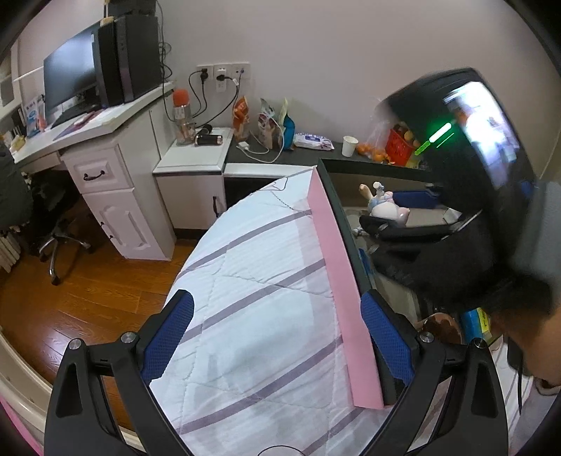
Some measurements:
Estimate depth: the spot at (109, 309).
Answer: Roughly 0.767 m.
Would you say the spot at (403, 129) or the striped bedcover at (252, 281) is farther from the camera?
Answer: The spot at (403, 129).
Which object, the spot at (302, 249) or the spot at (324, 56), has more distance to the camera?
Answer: The spot at (324, 56).
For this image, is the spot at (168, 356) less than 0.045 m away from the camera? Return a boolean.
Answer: False
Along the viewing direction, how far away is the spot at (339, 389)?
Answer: Roughly 0.127 m.
